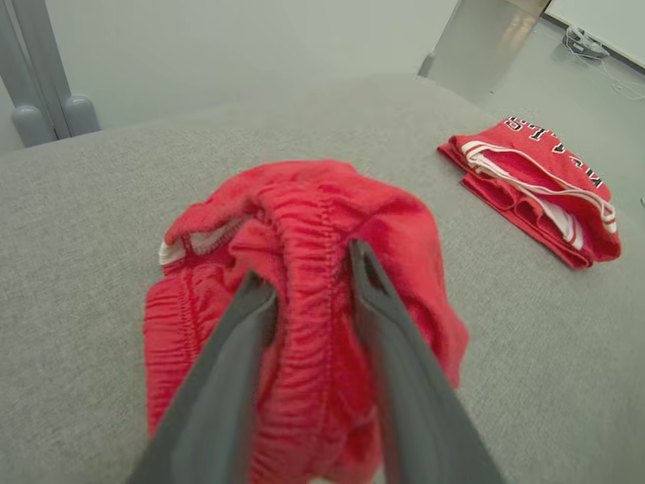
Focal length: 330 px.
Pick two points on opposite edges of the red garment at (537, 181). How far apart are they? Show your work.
True size ≈ 16.7 cm
Edges: (476, 135), (620, 244)
Size in the image = sqrt((620 - 476)^2 + (244 - 135)^2) = 181 px
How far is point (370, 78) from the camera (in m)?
0.472
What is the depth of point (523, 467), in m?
0.180
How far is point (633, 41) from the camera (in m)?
2.535
